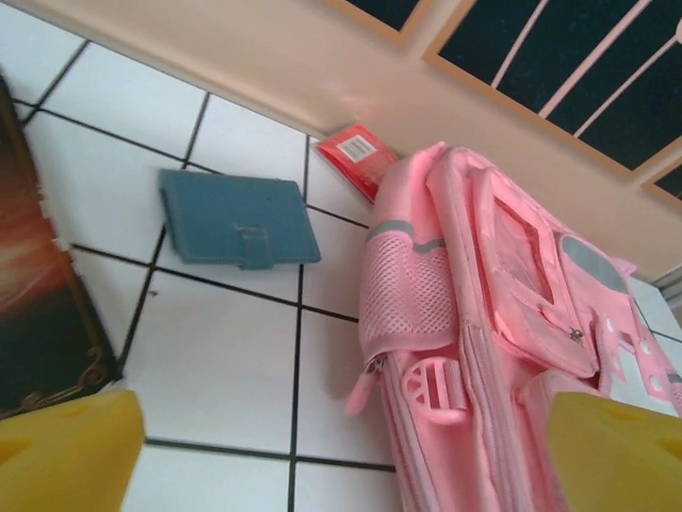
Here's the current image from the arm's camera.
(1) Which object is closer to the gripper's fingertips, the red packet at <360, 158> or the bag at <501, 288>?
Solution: the bag
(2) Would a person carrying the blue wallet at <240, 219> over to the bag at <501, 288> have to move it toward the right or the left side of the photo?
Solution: right
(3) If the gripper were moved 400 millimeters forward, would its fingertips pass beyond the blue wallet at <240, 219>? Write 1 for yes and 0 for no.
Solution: 1
